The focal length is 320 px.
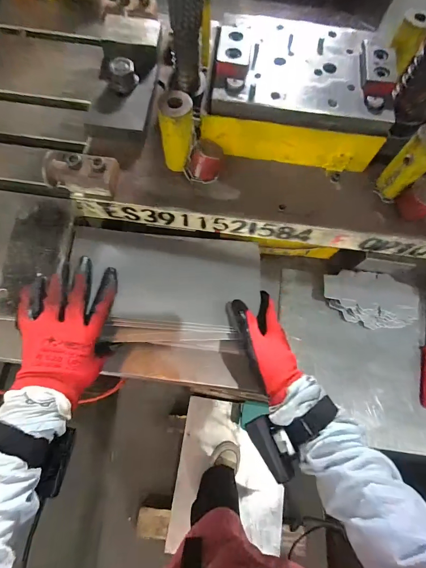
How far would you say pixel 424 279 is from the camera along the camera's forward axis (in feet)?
1.922

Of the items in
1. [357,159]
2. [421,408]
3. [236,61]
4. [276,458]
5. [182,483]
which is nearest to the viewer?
[276,458]

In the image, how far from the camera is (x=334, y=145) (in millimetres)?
417

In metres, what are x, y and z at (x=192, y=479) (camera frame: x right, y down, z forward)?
(-0.075, 0.712, 1.161)

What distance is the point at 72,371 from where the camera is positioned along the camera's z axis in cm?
36.6

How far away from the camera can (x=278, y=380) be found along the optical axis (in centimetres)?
36.3

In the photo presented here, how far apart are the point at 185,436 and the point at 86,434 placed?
0.407 metres

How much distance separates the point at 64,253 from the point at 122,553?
1.240 metres

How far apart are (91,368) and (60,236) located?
0.569ft

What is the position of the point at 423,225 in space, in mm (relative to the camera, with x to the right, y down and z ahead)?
(289, -80, 438)

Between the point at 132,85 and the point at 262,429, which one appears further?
the point at 132,85

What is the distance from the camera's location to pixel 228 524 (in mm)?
689

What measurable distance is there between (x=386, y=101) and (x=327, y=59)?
9.4 cm

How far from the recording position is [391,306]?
1.629 ft

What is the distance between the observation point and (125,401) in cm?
130.8

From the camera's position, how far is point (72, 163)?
0.393m

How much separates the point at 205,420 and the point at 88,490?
1.738 ft

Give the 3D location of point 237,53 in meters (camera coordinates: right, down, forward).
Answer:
(0.030, -0.279, 0.384)

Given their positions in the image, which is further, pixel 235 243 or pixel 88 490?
pixel 88 490

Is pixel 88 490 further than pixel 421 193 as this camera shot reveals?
Yes

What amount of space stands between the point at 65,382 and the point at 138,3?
575mm

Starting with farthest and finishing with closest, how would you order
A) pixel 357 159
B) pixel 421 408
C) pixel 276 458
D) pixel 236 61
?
pixel 421 408, pixel 357 159, pixel 236 61, pixel 276 458

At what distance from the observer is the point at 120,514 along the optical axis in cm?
118.1
